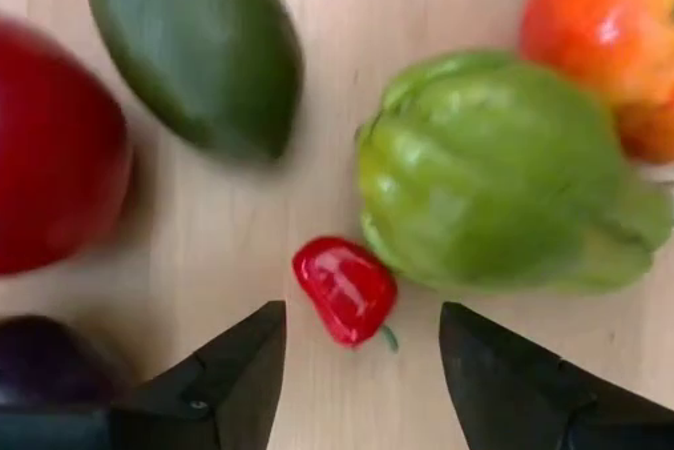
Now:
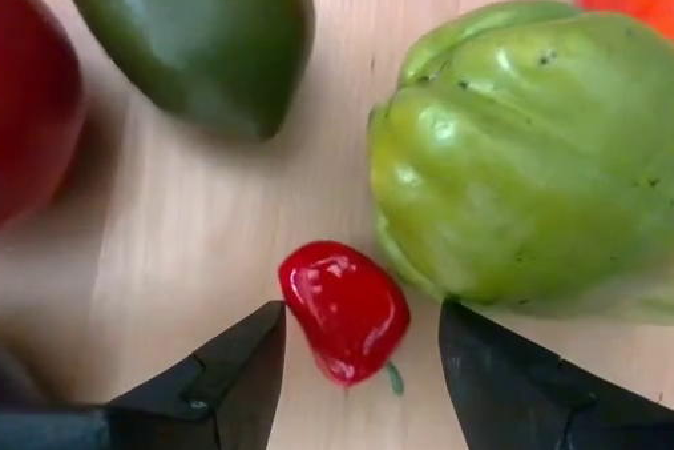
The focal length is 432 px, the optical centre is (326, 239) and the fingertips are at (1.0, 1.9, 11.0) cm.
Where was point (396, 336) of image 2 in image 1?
[388, 305]
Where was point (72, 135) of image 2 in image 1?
[125, 172]
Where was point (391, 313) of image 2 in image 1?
[382, 289]
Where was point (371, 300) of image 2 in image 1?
[365, 280]
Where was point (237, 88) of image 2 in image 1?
[249, 127]
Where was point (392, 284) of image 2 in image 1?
[381, 266]
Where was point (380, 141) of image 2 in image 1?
[365, 161]
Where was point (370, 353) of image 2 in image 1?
[368, 320]
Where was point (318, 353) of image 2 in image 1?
[327, 323]
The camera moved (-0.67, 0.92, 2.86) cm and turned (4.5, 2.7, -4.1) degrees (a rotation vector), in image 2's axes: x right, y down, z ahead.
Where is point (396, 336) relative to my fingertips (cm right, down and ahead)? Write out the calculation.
In image 1: (388, 305)
Lens distortion: small
Corrected for the turn = (388, 305) rotated by (-4.5, -2.7, 4.1) degrees = (362, 343)
Disparity in x = 362 - 396 = -34 px
Pixels from centre = 362 - 326 = 36 px
Depth = (focal length * move right - pixels from centre * move ahead) / disparity = (432 * (-0.67) - 36 * 2.86) / (-34) = (-289.44 - 102.96) / (-34) = -392.4 / (-34) = 11.5 cm
Right of the camera = (x - centre x) * depth / focal length = (396 - 326) * 11.5 / 432 = 1.9 cm
Down from the camera = (y - centre y) * depth / focal length = (336 - 239) * 11.5 / 432 = 2.6 cm
Offset = (right, down, depth) - fingertips = (1.9, 2.6, 11.5) - (1.0, 1.9, 11.0) = (0.9, 0.7, 0.5) cm
Between the fingers? yes
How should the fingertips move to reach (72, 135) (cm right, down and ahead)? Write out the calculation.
In image 1: (125, 172)
Lens distortion: small
Corrected for the turn = (125, 172) rotated by (-4.5, -2.7, 4.1) degrees = (106, 190)
Disparity in y = 190 - 135 = 55 px
Pixels from centre = 190 - 239 = -49 px
Depth = (focal length * move down - pixels from centre * move ahead) / disparity = (432 * 0.92 - (-49) * 2.86) / 55 = (397.44 - (-140.14)) / 55 = 537.58 / 55 = 9.8 cm
Right of the camera = (x - centre x) * depth / focal length = (72 - 326) * 9.8 / 432 = -5.8 cm
Down from the camera = (y - centre y) * depth / focal length = (135 - 239) * 9.8 / 432 = -2.4 cm
Offset = (right, down, depth) - fingertips = (-5.8, -2.4, 9.8) - (1.0, 1.9, 11.0) = (-6.8, -4.3, -1.2) cm
Between the fingers? no
